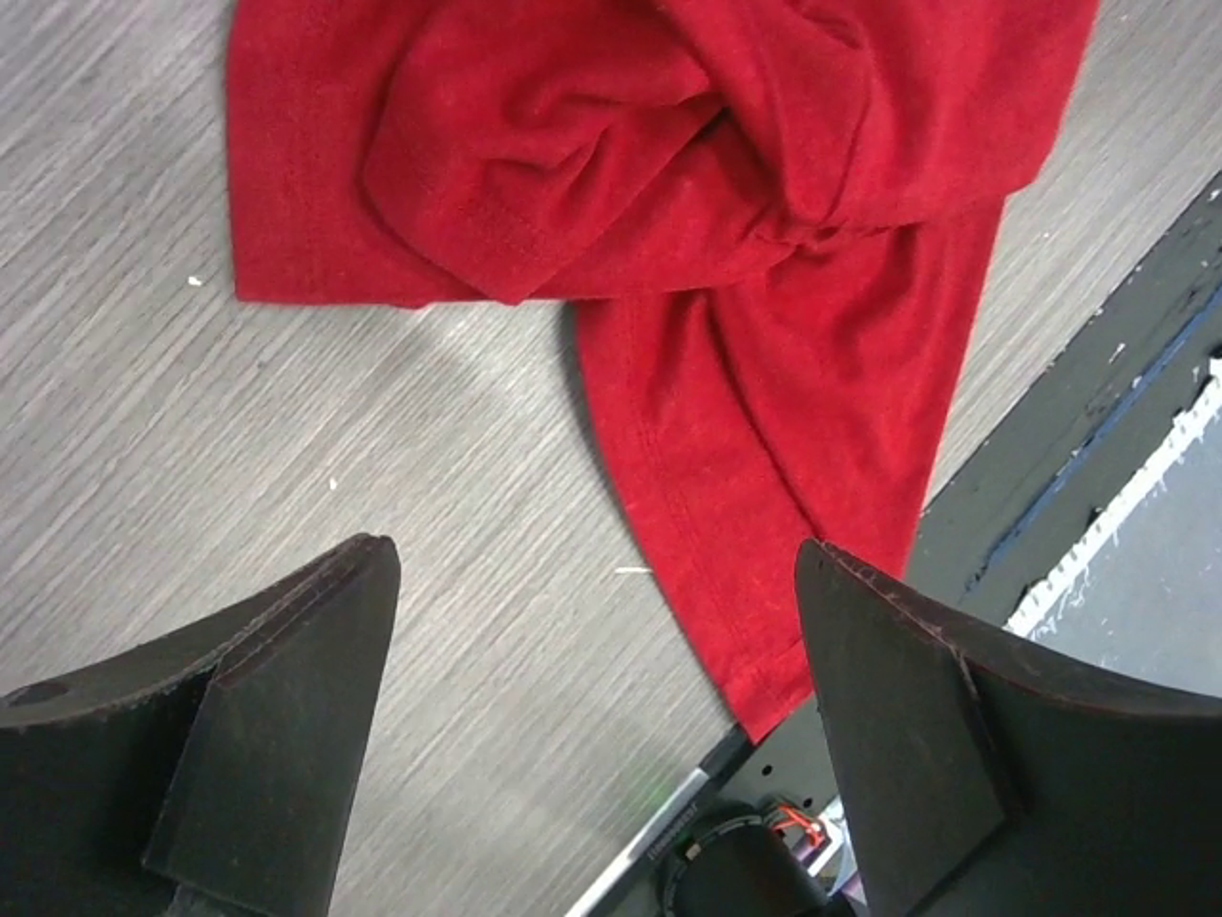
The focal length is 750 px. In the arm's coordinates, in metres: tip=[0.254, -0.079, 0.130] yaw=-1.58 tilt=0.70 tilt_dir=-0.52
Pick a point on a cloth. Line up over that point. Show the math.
Cloth: at (757, 186)
Where the gripper would land: (465, 424)
Error right in the image ≈ 0.091 m
Error up in the image ≈ 0.077 m
Image right, in the arm's axes = (cos(yaw), sin(yaw)) = (cos(-1.58), sin(-1.58)) = (-0.009, -1.000)
Image up, in the arm's axes = (-sin(yaw), cos(yaw)) = (1.000, -0.009)
Move = error right × image right + error up × image up = 0.091 × (-0.009, -1.000) + 0.077 × (1.000, -0.009) = (0.076, -0.092) m
Target = tip + move = (0.254, -0.079) + (0.076, -0.092) = (0.330, -0.171) m
Length of the move = √(0.076² + (-0.092)²) = 0.119 m
Lined up before the move (within 0.02 m)? 0.119 ≥ 0.02, so no
